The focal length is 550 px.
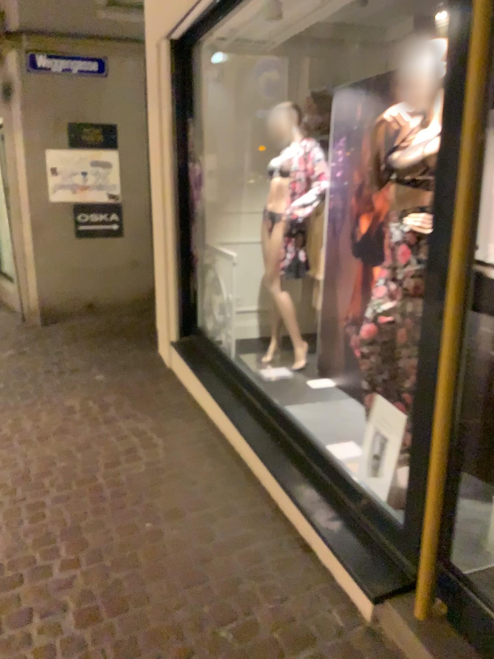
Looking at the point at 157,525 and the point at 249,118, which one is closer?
the point at 157,525

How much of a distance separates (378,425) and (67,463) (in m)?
1.68

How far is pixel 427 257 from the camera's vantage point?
2018 mm

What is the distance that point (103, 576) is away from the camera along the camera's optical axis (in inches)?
80.9

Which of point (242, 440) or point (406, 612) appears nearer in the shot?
point (406, 612)

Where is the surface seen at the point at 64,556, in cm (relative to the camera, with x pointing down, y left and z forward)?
(92, 72, 219)

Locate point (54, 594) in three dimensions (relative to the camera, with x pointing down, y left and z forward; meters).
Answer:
(0.97, 0.69, 1.98)

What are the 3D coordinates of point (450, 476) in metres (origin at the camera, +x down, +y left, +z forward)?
(0.44, -0.59, 1.59)

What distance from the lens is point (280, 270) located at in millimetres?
3801

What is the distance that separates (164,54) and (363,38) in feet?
4.85

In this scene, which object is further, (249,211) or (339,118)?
(249,211)

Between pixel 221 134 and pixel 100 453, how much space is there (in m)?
2.45

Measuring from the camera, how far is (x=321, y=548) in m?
2.09

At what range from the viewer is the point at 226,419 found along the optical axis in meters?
3.27

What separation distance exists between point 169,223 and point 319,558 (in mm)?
3022

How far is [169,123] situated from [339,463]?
2.98 metres

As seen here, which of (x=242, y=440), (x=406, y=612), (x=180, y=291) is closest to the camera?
(x=406, y=612)

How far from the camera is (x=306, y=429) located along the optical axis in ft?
9.20

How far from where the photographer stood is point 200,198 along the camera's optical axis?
13.8 feet

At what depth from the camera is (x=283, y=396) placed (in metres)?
3.40

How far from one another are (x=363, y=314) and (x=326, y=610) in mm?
1164

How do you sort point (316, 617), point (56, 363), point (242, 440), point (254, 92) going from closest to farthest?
point (316, 617) < point (242, 440) < point (254, 92) < point (56, 363)

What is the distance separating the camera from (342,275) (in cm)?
344
